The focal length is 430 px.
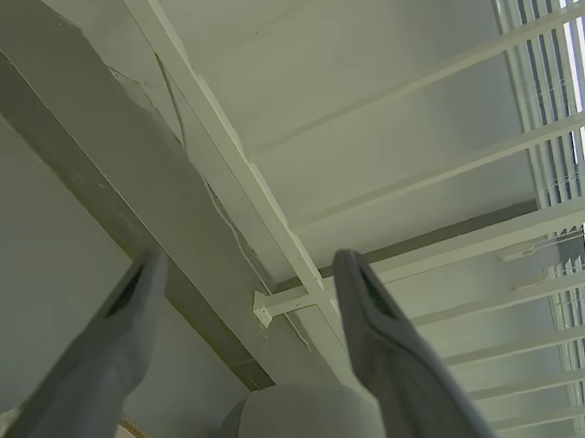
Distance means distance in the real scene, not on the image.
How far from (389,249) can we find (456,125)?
1.097ft

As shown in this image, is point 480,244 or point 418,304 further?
point 418,304

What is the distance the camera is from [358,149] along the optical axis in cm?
106.2

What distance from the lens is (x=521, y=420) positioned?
4.337 feet

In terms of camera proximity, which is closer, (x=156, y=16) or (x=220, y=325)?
(x=156, y=16)

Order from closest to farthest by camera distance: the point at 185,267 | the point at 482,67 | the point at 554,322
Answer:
the point at 185,267 < the point at 482,67 < the point at 554,322

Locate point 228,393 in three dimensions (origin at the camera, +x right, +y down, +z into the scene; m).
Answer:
(-0.142, 0.390, 0.917)

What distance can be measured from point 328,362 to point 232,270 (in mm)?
611

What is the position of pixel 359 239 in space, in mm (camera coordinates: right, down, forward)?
(169, 53, 1134)

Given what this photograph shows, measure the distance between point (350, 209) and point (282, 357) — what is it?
455mm

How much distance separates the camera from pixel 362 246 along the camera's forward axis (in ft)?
3.745

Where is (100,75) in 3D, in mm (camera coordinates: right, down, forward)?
(-365, -277, 779)

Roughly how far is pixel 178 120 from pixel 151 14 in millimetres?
318

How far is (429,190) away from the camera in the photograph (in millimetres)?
1057

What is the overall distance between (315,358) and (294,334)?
144mm

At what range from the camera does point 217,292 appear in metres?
0.896

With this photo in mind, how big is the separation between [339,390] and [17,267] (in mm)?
559

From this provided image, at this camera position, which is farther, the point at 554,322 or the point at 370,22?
the point at 554,322

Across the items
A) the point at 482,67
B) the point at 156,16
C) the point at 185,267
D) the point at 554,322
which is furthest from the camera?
the point at 554,322

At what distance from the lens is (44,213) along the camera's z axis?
620 mm

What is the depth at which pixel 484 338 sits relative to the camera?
3.835 ft

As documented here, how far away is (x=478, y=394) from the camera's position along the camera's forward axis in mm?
1262

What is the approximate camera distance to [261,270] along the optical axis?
116.4 cm
